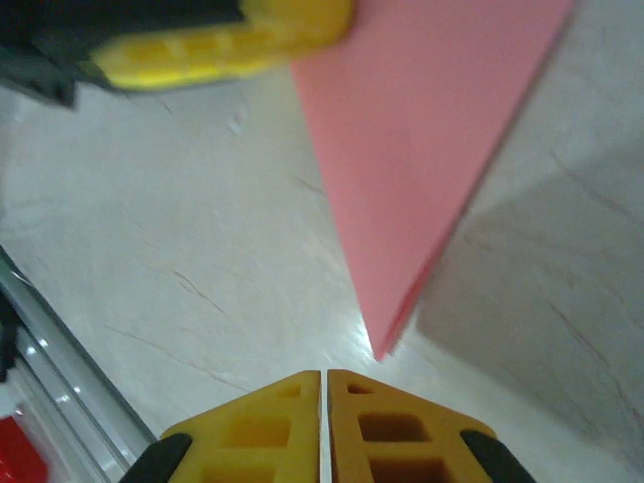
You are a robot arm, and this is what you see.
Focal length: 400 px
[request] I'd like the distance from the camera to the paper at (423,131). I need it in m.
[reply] About 0.100 m from the camera.
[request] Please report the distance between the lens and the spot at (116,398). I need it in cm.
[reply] The camera is 21.9 cm from the spot at (116,398).
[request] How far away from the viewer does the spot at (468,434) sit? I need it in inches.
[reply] Approximately 2.4 in.
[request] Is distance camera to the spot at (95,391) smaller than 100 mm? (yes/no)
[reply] no
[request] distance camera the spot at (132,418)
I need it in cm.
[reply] Its depth is about 21.3 cm.
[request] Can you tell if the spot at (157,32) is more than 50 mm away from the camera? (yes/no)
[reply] yes
